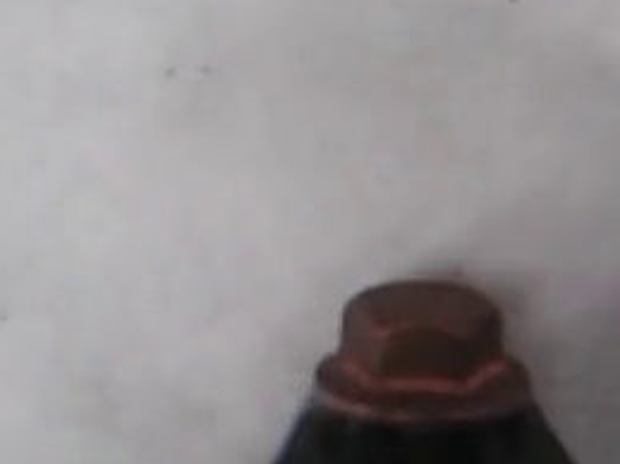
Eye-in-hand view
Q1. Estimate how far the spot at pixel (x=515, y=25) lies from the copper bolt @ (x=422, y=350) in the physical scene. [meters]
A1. approx. 0.036 m

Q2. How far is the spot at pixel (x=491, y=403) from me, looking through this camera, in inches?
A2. approx. 4.3 in

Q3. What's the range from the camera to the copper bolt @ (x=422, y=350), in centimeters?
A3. approx. 11.3 cm

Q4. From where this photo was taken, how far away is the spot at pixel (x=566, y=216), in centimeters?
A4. approx. 12.4 cm

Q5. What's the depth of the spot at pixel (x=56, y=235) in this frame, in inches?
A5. approx. 5.1 in

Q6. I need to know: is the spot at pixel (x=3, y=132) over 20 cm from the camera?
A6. no

